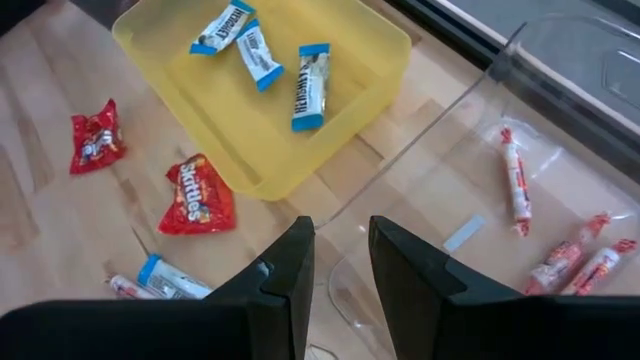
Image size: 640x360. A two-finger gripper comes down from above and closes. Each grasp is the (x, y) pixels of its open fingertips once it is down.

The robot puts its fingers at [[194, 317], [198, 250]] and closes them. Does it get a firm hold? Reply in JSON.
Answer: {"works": true}

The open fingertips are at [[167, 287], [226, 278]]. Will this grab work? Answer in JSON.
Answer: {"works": false, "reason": "finger_hits_object"}

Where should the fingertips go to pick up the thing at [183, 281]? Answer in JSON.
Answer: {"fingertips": [[173, 315], [179, 244]]}

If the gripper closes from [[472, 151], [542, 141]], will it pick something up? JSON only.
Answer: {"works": false, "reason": "blocked"}

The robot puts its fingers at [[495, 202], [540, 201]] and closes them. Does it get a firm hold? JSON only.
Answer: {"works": true}

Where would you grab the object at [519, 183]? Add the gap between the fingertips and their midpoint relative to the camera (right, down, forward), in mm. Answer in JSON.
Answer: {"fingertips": [[484, 165], [541, 187]], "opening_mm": 46, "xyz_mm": [162, -2, 269]}

